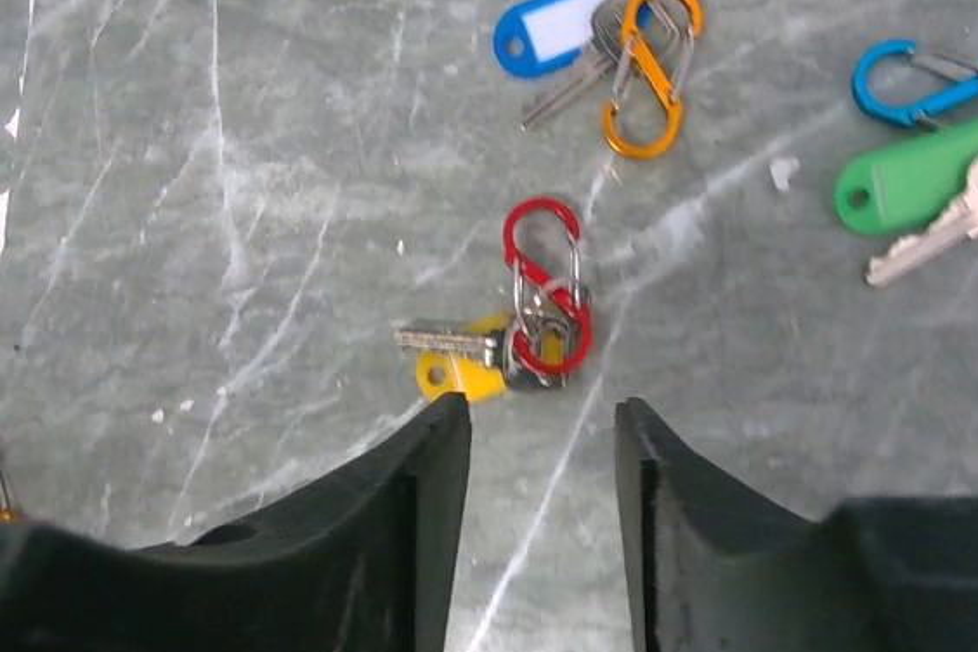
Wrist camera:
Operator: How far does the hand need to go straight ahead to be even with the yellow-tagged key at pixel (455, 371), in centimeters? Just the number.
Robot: 3.6
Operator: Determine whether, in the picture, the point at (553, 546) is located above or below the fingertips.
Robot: below
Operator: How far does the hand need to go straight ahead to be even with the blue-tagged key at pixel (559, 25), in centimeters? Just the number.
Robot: 11.6
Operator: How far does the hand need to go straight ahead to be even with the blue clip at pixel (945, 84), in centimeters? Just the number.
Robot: 9.0
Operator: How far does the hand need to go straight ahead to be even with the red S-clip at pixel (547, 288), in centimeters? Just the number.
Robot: 4.9
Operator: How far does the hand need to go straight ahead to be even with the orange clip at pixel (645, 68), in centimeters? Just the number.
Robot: 9.8
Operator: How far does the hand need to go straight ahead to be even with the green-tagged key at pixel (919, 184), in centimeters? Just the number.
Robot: 6.2
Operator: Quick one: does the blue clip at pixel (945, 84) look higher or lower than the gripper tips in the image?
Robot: higher
